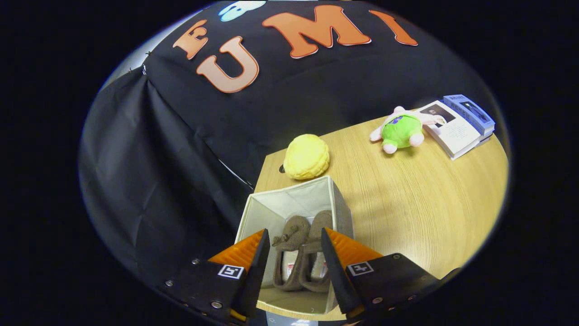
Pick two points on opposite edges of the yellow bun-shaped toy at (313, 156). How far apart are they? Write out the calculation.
Physical size ≈ 13.8 cm
Edges: (285, 156), (329, 156)
Size in the image = 329 - 285 = 44 px
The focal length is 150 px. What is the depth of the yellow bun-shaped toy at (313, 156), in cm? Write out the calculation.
Depth = focal length * physical size / size in the image = 150 * 13.8 / 44 = 47.0 cm
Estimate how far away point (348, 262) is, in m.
0.078
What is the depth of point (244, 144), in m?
0.836
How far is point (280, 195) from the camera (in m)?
0.295
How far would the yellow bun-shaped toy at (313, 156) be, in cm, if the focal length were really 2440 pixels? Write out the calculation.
Depth = focal length * physical size / size in the image = 2440 * 13.8 / 44 = 765.3 cm
